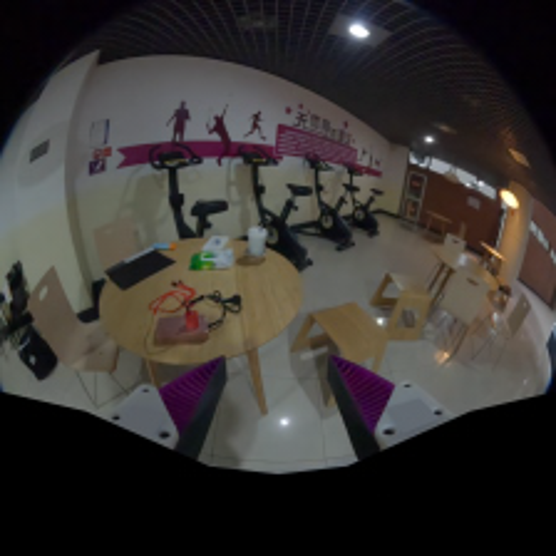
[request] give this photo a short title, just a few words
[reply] exercise bikes beside a seating area
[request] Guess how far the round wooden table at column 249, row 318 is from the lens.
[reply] approx. 0.70 meters
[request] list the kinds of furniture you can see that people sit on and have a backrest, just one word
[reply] chairs
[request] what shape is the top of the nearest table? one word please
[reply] round
